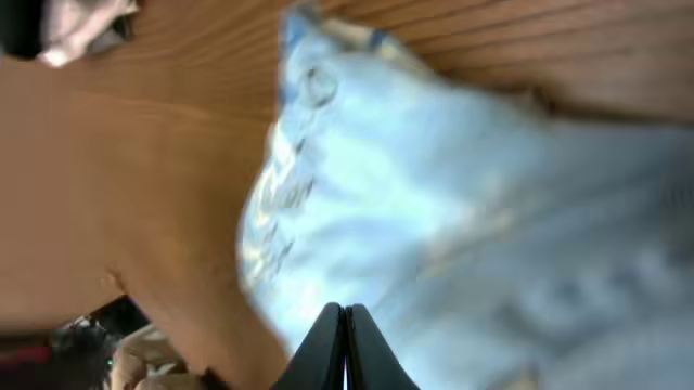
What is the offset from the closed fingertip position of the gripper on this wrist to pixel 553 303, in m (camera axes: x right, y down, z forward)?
(0.074, 0.004, 0.028)

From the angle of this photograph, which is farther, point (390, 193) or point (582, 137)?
point (390, 193)

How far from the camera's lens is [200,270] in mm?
393

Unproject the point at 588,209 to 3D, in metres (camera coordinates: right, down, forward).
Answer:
(0.081, 0.005, 0.115)

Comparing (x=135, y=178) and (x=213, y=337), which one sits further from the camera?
(x=135, y=178)

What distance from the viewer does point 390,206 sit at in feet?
0.543

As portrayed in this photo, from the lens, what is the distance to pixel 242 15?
21.3 centimetres

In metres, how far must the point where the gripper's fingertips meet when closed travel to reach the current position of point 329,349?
0.029

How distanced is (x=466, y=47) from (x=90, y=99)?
1.833ft

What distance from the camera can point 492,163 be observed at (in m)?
0.133

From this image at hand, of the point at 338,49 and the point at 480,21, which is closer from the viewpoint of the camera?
the point at 480,21

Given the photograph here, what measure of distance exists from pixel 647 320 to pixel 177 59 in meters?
0.327

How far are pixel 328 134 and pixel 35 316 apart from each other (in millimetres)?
869

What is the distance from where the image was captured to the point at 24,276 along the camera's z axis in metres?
0.683

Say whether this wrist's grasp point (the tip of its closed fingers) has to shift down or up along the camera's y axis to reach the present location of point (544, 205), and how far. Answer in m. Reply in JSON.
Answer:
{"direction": "up", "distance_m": 0.031}

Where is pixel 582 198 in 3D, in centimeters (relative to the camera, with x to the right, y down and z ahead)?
(8.0, 0.2, 11.6)

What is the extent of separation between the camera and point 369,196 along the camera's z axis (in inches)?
6.75

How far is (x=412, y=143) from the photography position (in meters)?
0.151

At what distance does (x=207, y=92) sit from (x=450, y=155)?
0.203 metres

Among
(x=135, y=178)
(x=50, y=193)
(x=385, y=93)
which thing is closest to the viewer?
(x=385, y=93)

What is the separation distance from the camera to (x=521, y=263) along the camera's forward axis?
5.11 inches

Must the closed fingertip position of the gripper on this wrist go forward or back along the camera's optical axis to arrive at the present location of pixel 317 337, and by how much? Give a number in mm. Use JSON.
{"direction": "back", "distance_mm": 23}

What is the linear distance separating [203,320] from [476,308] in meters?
0.394

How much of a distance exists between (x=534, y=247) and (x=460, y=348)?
0.051 metres

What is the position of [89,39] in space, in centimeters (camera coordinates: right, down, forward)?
(-24.9, -15.1, 34.1)

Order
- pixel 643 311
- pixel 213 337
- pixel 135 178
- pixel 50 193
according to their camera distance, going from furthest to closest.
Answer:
pixel 50 193, pixel 135 178, pixel 213 337, pixel 643 311

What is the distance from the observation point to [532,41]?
11.6 cm
